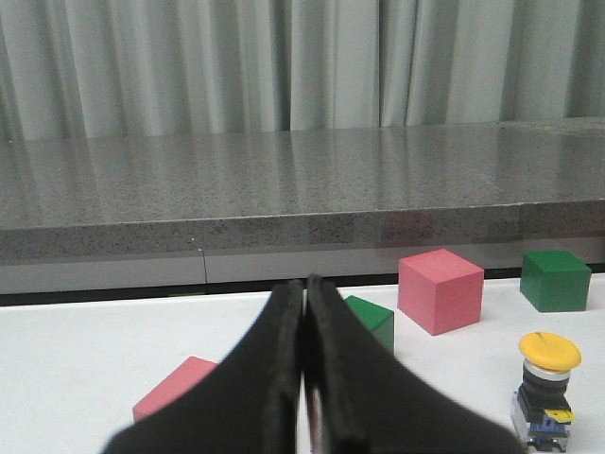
Pixel (x=179, y=92) lies at roughly 114 cm from the camera.
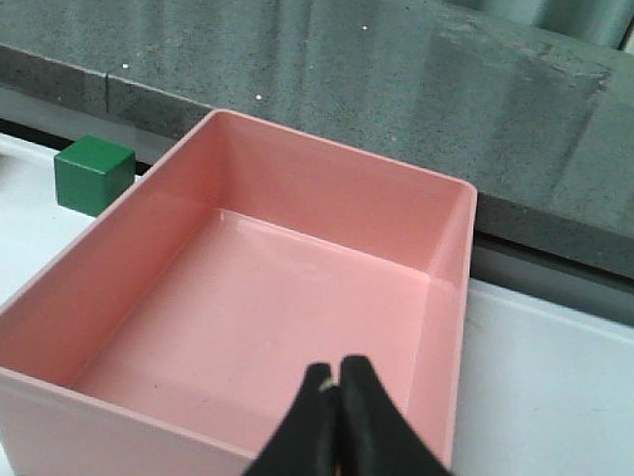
Pixel (x=78, y=24) lies at roughly 65 cm from the camera.
